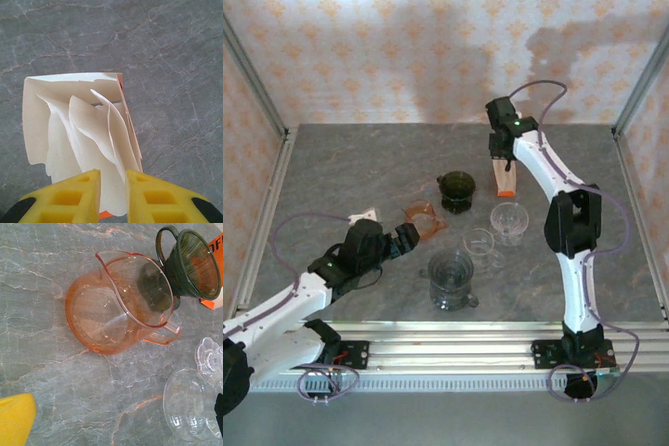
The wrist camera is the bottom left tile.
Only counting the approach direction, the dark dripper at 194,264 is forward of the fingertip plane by 24.5 cm.
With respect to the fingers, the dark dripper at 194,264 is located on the right.
